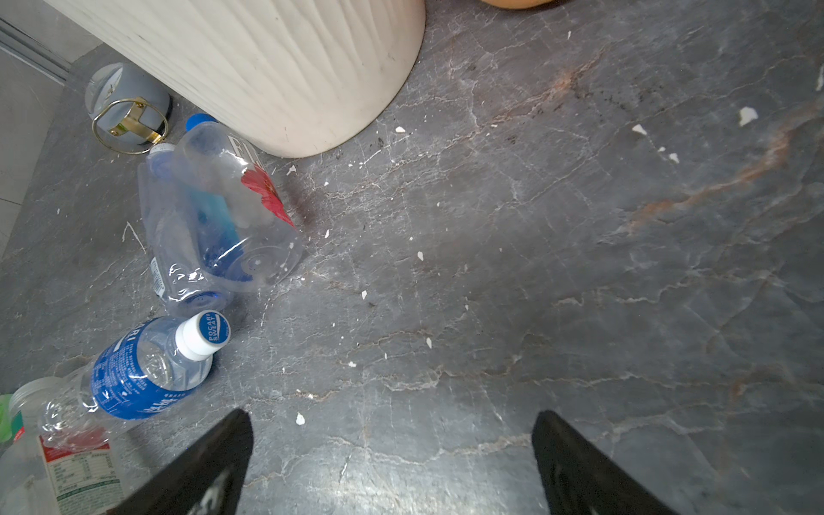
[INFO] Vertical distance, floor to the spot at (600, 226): 0.000 m
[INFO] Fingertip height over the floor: 0.096 m
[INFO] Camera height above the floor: 0.193 m
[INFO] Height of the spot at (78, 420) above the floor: 0.055 m
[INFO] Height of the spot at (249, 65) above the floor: 0.095 m
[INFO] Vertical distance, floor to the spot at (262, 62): 0.092 m
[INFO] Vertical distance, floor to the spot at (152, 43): 0.126 m
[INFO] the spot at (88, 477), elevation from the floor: 0.038 m
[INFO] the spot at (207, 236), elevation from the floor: 0.061 m
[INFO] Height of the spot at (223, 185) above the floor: 0.059 m
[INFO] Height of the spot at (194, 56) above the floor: 0.113 m
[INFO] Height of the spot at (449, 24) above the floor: 0.000 m
